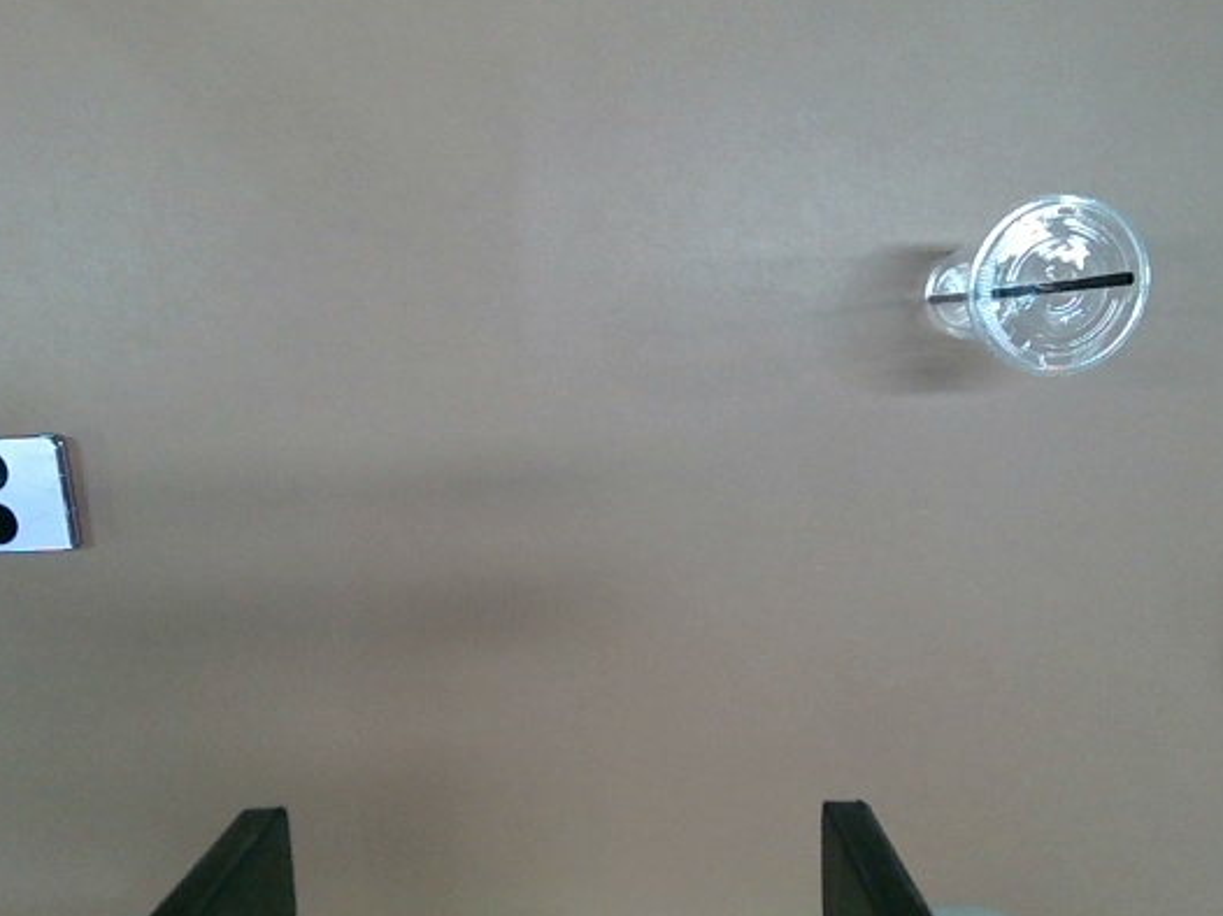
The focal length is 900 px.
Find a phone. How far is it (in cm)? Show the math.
Position in the image: (15, 477)
Endpoints: (14, 438), (24, 552)
Size in pixels = sqrt((24 - 14)^2 + (552 - 438)^2) = 114 px
Actual size: about 8.5 cm
Distance from the camera = focal length * actual size / size in pixels = 900 * 8.5 / 114 = 67.1 cm
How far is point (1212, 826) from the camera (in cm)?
68.8
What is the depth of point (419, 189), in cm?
62.3
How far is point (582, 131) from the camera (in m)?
0.612
